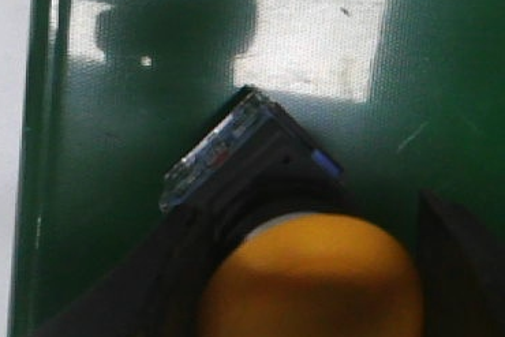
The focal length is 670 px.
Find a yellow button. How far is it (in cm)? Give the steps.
Position in the image: (313, 310)
Opposite edges: (199, 324), (421, 324)
Size in the image = 421 - 199 = 222 px
True size ≈ 3.7 cm
Depth = focal length × true size / size in the image = 670 × 3.7 / 222 = 11.2 cm
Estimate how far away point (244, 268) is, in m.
0.109
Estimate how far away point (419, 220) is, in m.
0.126
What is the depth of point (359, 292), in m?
0.109
